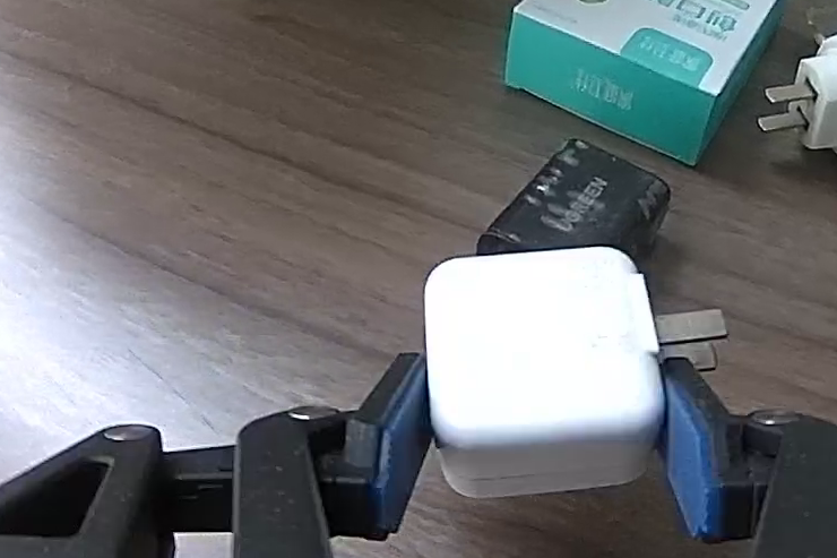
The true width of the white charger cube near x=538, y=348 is 0.039 m.
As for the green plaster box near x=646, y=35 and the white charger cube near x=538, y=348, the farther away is the green plaster box.
